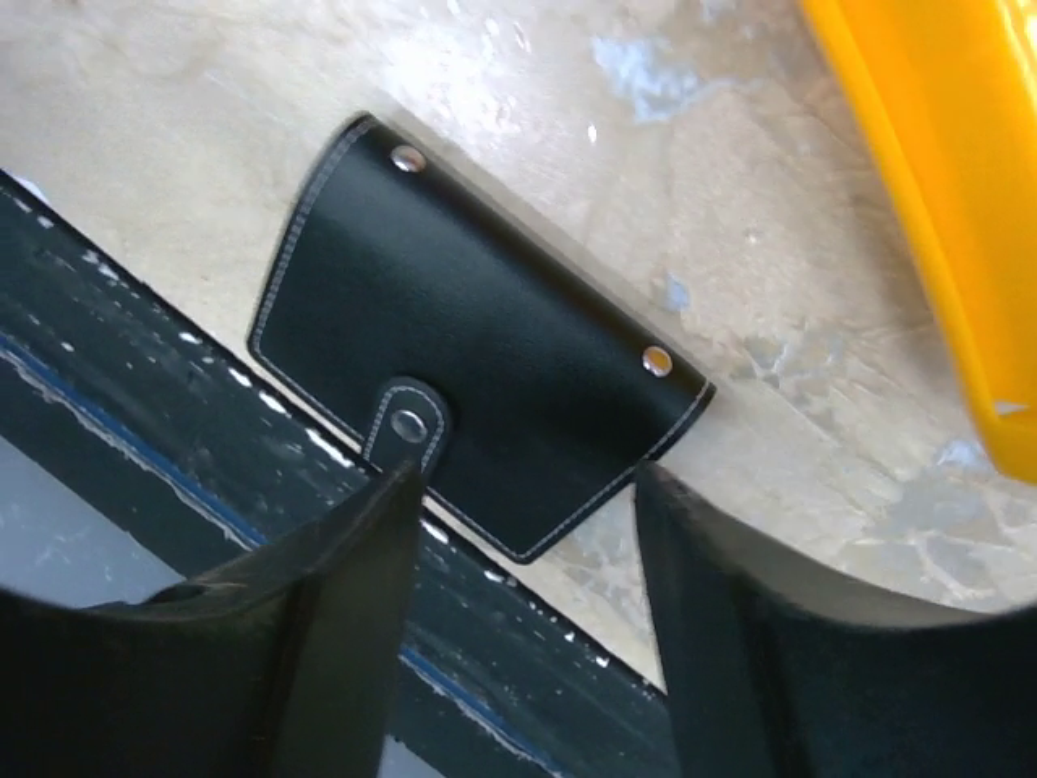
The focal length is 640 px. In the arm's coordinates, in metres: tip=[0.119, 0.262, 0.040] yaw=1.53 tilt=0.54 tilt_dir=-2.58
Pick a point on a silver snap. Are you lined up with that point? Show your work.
Silver snap: pixel (405, 422)
Going straight down, the gripper lands at: (542, 449)
Offset right in the image ≈ -0.036 m
Offset up in the image ≈ 0.003 m
Image right, in the arm's axes = (cos(yaw), sin(yaw)) = (cos(1.53), sin(1.53)) = (0.041, 0.999)
Image up, in the arm's axes = (-sin(yaw), cos(yaw)) = (-0.999, 0.041)
Move = offset right · image right + offset up · image up = -0.036 · (0.041, 0.999) + 0.003 · (-0.999, 0.041) = (-0.004, -0.036) m
Goal = tip + move = (0.119, 0.262) + (-0.004, -0.036) = (0.115, 0.226) m
Length of the move = √((-0.004)² + (-0.036)²) = 0.036 m
Lined up (within 0.02 m)? 0.036 ≥ 0.02, so no
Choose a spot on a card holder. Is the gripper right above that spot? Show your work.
Card holder: pixel (426, 324)
Going straight down, the gripper lands at: (542, 449)
Offset right in the image ≈ -0.029 m
Offset up in the image ≈ 0.030 m
Image right, in the arm's axes = (cos(yaw), sin(yaw)) = (cos(1.53), sin(1.53)) = (0.041, 0.999)
Image up, in the arm's axes = (-sin(yaw), cos(yaw)) = (-0.999, 0.041)
Move = offset right · image right + offset up · image up = -0.029 · (0.041, 0.999) + 0.030 · (-0.999, 0.041) = (-0.031, -0.028) m
Goal = tip + move = (0.119, 0.262) + (-0.031, -0.028) = (0.088, 0.234) m
Length of the move = √((-0.031)² + (-0.028)²) = 0.042 m
Lined up (within 0.02 m)? 0.042 ≥ 0.02, so no
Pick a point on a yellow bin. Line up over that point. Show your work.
Yellow bin: pixel (937, 73)
Going straight down, the gripper lands at: (542, 449)
Offset right in the image ≈ 0.063 m
Offset up in the image ≈ 0.083 m
Image right, in the arm's axes = (cos(yaw), sin(yaw)) = (cos(1.53), sin(1.53)) = (0.041, 0.999)
Image up, in the arm's axes = (-sin(yaw), cos(yaw)) = (-0.999, 0.041)
Move = offset right · image right + offset up · image up = 0.063 · (0.041, 0.999) + 0.083 · (-0.999, 0.041) = (-0.080, 0.066) m
Goal = tip + move = (0.119, 0.262) + (-0.080, 0.066) = (0.039, 0.328) m
Length of the move = √((-0.080)² + 0.066²) = 0.104 m
Lined up already (within 0.02 m)? 0.104 ≥ 0.02, so no
